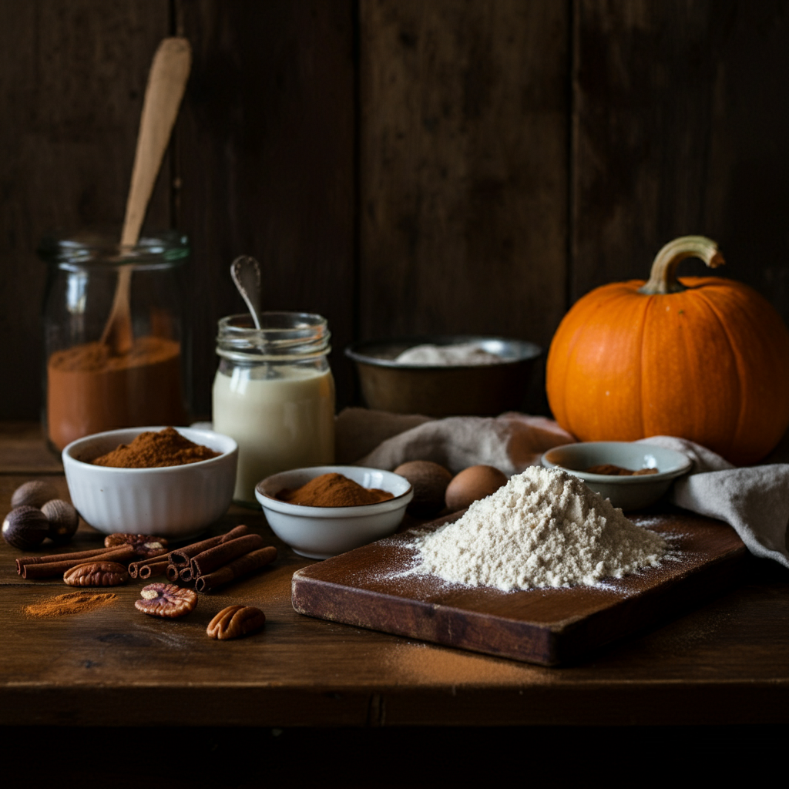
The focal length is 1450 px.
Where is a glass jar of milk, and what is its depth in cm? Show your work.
Location: (274, 394)
Edge pixels: (256, 505), (274, 313)
Span in pixels = sqrt((274 - 256)^2 + (505 - 313)^2) = 193 px
Physical span: about 14.8 cm
Distance from the camera = focal length * physical span / span in pixels = 1450 * 14.8 / 193 = 111.2 cm
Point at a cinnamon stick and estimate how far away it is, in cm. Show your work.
Location: (73, 562)
Edge pixels: (21, 574), (133, 551)
Span in pixels = sqrt((133 - 21)^2 + (574 - 551)^2) = 114 px
Physical span: about 7.6 cm
Distance from the camera = focal length * physical span / span in pixels = 1450 * 7.6 / 114 = 96.7 cm
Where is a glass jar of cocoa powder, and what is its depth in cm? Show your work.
Location: (118, 347)
Edge pixels: (103, 430), (119, 233)
Span in pixels = sqrt((119 - 103)^2 + (430 - 233)^2) = 198 px
Physical span: about 16.8 cm
Distance from the camera = focal length * physical span / span in pixels = 1450 * 16.8 / 198 = 123.0 cm
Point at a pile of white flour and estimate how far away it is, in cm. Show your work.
Location: (538, 537)
Edge pixels: (418, 545), (659, 535)
Span in pixels = sqrt((659 - 418)^2 + (545 - 535)^2) = 241 px
Physical span: about 15.3 cm
Distance from the camera = focal length * physical span / span in pixels = 1450 * 15.3 / 241 = 92.1 cm
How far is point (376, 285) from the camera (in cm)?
140.8
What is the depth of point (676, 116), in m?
1.36
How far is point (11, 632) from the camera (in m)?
0.88
